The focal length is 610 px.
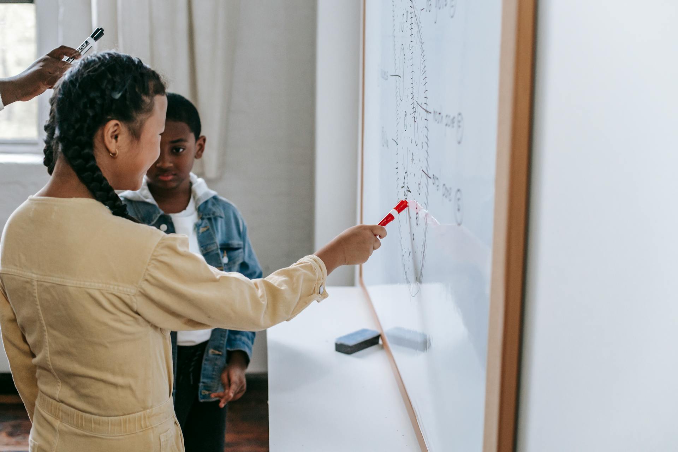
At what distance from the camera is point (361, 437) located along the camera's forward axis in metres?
1.06

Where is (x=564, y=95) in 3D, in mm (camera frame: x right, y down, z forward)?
(185, -107, 497)

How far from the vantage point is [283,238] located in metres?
2.54

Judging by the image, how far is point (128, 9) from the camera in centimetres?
220

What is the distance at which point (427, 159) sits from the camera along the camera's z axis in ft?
3.02

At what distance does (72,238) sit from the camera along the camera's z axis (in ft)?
2.69

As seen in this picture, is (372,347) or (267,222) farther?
(267,222)

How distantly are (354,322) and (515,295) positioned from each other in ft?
3.60

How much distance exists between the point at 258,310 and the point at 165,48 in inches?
65.3

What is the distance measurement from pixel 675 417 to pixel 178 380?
1.21 m

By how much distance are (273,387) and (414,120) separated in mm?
638

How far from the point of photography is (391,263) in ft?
4.25

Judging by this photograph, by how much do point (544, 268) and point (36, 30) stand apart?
2519 millimetres

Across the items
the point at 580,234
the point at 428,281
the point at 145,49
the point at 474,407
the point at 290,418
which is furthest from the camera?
the point at 145,49

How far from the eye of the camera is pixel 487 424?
2.14ft

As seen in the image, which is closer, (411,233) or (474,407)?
(474,407)

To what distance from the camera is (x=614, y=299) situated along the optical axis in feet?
1.46

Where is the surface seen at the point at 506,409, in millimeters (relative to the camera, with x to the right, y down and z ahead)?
(170, 187, 615)

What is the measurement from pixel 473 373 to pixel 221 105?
1.82 m

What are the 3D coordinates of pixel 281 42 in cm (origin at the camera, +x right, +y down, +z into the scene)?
(-23, -73, 240)

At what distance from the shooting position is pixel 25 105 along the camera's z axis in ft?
8.46

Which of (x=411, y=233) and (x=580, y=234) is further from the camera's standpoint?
(x=411, y=233)

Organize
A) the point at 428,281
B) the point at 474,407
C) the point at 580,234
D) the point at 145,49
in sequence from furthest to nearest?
the point at 145,49
the point at 428,281
the point at 474,407
the point at 580,234
